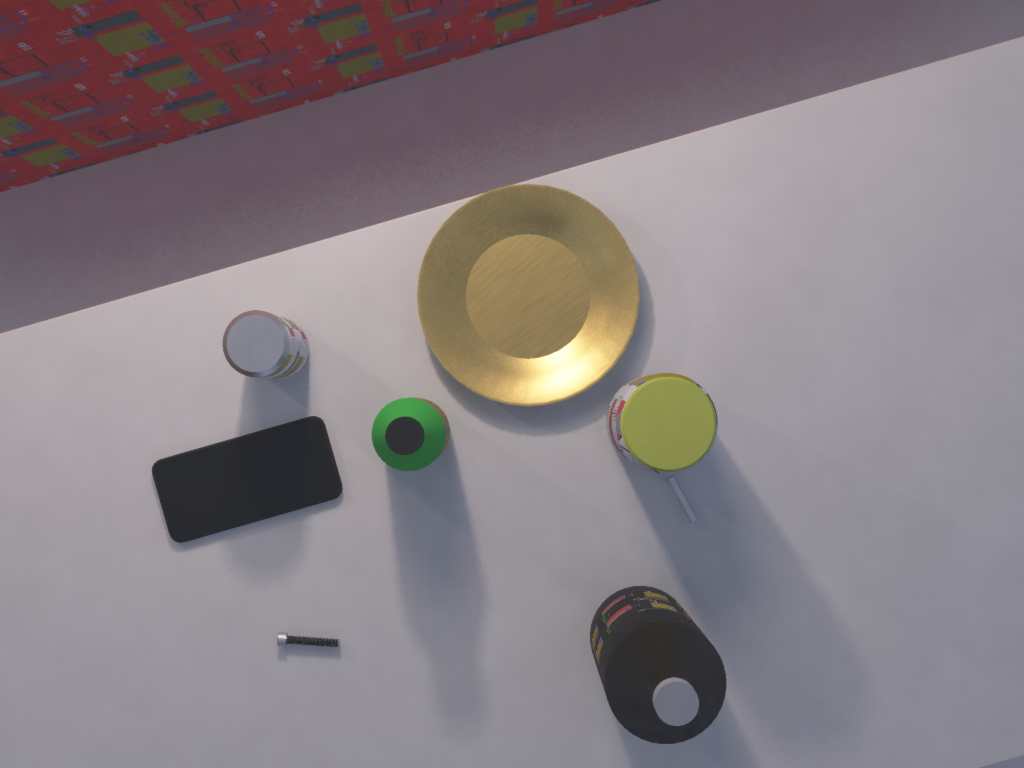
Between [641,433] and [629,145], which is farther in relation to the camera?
[629,145]

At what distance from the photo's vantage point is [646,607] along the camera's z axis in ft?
4.158

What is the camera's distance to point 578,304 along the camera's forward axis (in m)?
1.409

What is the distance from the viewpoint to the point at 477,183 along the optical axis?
2227 millimetres

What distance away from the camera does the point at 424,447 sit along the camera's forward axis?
4.210 ft

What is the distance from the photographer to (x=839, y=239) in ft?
4.639

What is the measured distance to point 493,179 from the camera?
7.308 ft

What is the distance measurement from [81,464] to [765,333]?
0.604m

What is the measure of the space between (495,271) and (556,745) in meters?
0.414

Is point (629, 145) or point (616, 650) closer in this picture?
point (616, 650)

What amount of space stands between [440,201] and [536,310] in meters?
0.847

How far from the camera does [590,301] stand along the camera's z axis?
140.9 centimetres

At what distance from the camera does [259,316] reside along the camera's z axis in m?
1.279

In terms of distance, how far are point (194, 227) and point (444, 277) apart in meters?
0.917

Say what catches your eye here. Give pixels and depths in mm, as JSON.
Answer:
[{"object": "jar", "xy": [662, 423], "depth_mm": 1259}, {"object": "bottle", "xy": [410, 433], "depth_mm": 1259}]

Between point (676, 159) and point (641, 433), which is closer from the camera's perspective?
point (641, 433)

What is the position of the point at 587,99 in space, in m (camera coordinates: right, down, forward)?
(0.103, -0.389, 2.229)

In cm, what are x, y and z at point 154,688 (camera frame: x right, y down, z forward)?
(-31.0, 26.4, 141.0)
